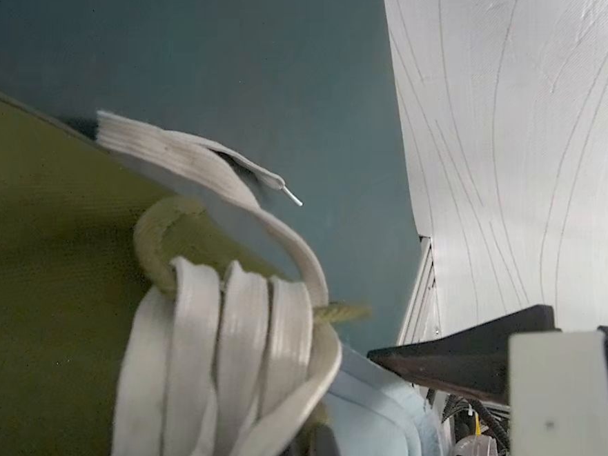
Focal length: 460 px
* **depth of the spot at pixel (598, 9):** 43cm
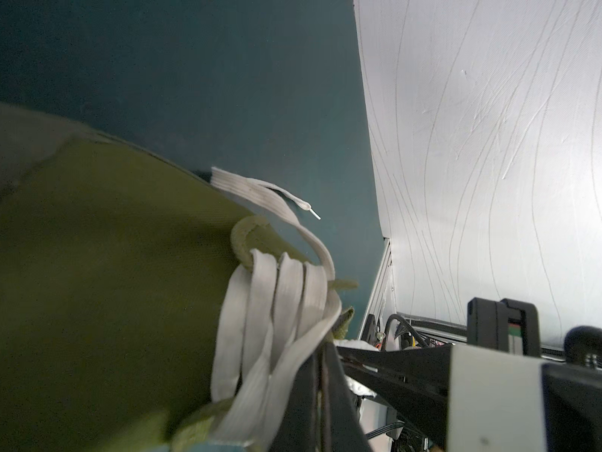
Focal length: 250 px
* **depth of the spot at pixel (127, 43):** 12cm
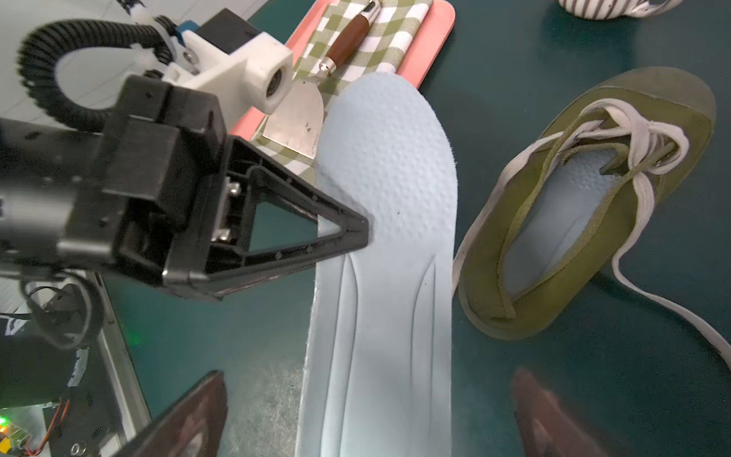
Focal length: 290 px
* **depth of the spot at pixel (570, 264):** 20cm
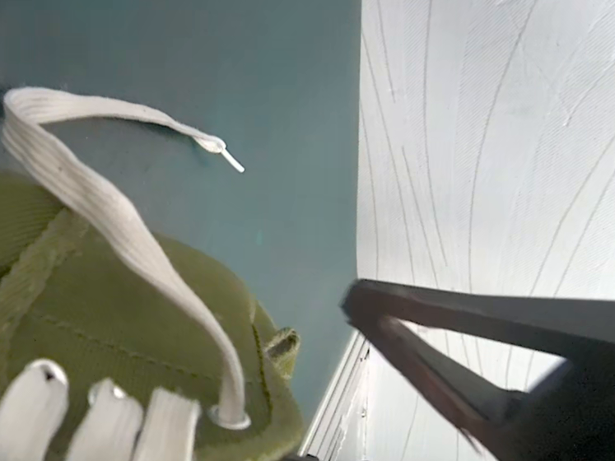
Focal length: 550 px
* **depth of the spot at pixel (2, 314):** 10cm
